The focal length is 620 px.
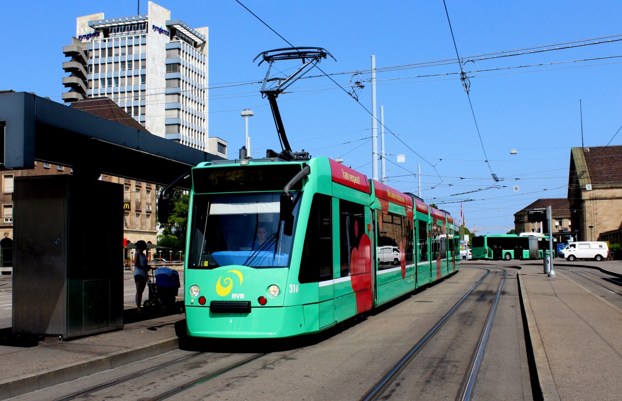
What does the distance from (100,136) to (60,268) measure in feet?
7.31

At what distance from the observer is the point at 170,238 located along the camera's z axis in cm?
7300

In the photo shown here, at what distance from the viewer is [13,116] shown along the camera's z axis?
811cm

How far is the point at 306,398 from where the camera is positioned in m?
6.55

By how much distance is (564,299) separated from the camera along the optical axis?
17.8 m

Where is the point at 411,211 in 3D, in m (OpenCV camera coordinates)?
(3.16, 0.33, 19.58)

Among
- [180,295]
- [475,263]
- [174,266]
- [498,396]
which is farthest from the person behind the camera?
[475,263]

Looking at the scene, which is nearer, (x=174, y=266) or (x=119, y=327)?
(x=119, y=327)

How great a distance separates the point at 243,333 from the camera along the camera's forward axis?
917cm

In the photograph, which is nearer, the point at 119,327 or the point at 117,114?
the point at 119,327

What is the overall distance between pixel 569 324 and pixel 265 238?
6.32 meters

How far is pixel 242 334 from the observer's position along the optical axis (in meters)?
9.16

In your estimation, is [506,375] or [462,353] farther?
[462,353]

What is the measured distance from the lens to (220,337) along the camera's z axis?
9219mm

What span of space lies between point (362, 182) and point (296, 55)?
4.59 metres

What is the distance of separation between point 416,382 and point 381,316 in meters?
7.10

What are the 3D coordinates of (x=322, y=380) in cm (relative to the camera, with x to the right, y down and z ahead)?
(13, 214, 740)

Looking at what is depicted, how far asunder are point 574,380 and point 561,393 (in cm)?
74

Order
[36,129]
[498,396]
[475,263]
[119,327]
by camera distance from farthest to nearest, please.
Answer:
1. [475,263]
2. [119,327]
3. [36,129]
4. [498,396]

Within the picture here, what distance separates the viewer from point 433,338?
10.9m

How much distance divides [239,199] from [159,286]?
527 centimetres

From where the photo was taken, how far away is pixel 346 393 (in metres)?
6.76

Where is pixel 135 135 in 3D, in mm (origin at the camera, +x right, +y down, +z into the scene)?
(-2962, -1095, 10461)
